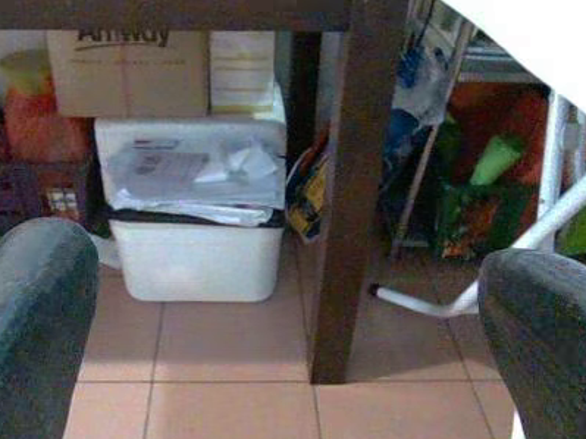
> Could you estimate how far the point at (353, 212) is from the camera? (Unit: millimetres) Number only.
810
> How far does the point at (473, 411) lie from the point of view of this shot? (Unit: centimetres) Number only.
99.8
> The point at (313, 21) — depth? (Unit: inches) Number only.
25.5
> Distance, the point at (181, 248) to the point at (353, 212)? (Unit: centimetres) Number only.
37.1
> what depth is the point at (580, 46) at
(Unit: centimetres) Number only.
37.0
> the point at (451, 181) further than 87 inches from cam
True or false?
False
